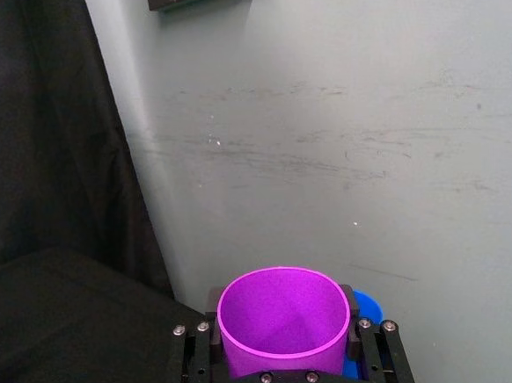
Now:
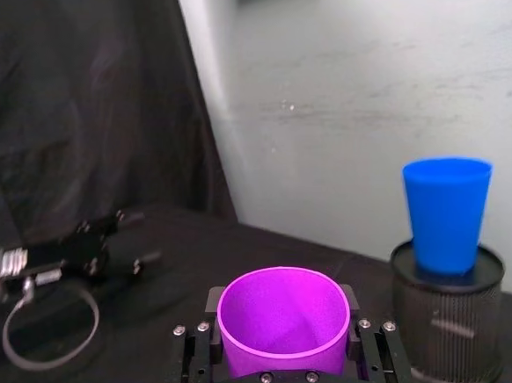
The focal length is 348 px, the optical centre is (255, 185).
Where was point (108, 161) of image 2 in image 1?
out of view
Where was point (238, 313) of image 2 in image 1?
moved
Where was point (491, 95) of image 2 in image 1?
[419, 154]
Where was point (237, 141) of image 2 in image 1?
[163, 173]
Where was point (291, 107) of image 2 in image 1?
[217, 143]
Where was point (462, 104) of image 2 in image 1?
[390, 161]
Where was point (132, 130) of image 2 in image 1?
[28, 165]
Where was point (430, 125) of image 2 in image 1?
[359, 178]
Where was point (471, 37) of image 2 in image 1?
[399, 90]
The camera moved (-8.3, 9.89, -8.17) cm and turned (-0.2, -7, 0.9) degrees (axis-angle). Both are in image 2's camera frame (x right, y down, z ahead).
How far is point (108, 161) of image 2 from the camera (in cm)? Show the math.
Match in image 1: out of view, so can't triangulate
Depth ≈ 84.1 cm
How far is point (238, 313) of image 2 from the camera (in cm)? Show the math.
Match in image 1: it moved, so can't triangulate
Depth ≈ 15.8 cm
